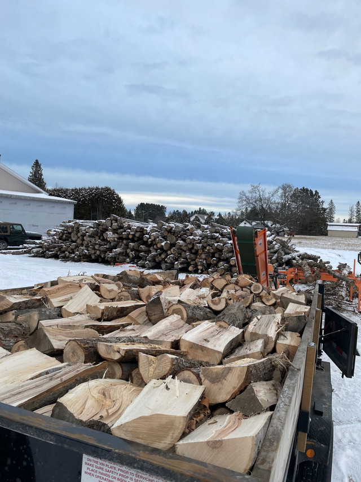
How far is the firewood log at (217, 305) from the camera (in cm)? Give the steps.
Opposite edges: (207, 304), (227, 304)
Physical span ≈ 21.3 cm
Apparent span = 227 - 207 = 20 px
Focal length ≈ 360 px
Distance = focal length * physical span / apparent span = 360 * 21.3 / 20 = 383.4 cm
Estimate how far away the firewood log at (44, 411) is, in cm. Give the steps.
Opposite edges: (33, 411), (54, 404)
Physical span ≈ 10.7 cm
Apparent span = sqrt((54 - 33)^2 + (411 - 404)^2) = 22 px
Distance = focal length * physical span / apparent span = 360 * 10.7 / 22 = 175.1 cm
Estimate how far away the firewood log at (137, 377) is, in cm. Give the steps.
Opposite edges: (133, 369), (142, 387)
Physical span ≈ 11.7 cm
Apparent span = sqrt((142 - 133)^2 + (387 - 369)^2) = 20 px
Distance = focal length * physical span / apparent span = 360 * 11.7 / 20 = 210.6 cm
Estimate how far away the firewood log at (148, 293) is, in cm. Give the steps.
Opposite edges: (137, 289), (162, 289)
Physical span ≈ 29.1 cm
Apparent span = 162 - 137 = 25 px
Distance = focal length * physical span / apparent span = 360 * 29.1 / 25 = 419.0 cm
